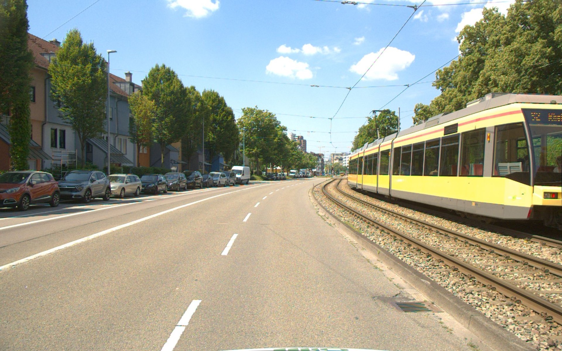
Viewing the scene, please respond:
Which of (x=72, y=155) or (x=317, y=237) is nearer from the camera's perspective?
(x=317, y=237)

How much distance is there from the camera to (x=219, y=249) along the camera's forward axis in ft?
31.0

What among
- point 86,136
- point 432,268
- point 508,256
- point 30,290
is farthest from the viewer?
point 86,136

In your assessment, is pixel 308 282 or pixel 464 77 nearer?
pixel 308 282

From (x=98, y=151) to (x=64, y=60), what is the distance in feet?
28.1

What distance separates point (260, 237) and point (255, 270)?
381 cm

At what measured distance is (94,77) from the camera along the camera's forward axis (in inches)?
1349

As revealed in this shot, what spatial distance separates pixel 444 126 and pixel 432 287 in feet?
35.2

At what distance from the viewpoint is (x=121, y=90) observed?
49.5 m

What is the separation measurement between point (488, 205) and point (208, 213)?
9541 millimetres

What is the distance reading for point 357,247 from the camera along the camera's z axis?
10.1m

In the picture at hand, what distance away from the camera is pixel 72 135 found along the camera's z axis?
4001 centimetres

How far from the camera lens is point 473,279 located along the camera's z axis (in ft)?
22.8

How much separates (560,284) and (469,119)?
769 centimetres

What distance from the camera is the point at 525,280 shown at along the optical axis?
7070 mm

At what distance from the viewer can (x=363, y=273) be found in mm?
7412

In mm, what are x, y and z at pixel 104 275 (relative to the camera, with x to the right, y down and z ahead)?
(-2637, 1431, 6870)

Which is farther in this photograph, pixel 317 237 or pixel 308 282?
pixel 317 237

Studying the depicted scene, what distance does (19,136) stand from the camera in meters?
25.6

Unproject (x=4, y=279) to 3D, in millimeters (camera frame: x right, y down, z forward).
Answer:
(-3806, 1385, 6405)

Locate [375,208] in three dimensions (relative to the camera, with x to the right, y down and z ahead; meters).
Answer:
(3.95, 1.52, 20.82)

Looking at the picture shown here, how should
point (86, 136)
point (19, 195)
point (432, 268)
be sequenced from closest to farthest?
point (432, 268) < point (19, 195) < point (86, 136)

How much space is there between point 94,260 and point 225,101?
68206 mm
